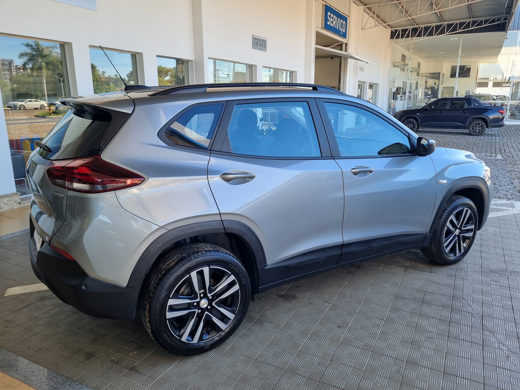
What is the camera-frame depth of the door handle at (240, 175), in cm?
227.1
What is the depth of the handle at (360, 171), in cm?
281.3
